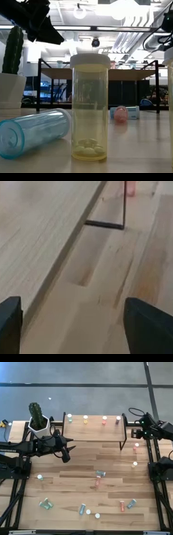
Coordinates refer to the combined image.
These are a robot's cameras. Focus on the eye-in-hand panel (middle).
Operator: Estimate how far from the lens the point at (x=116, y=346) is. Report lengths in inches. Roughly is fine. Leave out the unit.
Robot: 13
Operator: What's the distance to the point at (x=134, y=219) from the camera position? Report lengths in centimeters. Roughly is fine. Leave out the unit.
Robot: 49
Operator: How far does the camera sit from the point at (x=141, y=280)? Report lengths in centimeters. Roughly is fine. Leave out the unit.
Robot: 40
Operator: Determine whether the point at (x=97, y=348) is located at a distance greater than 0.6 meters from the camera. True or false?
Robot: false
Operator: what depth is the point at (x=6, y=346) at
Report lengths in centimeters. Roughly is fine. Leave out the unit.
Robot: 8
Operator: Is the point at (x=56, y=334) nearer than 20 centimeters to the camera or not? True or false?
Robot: false
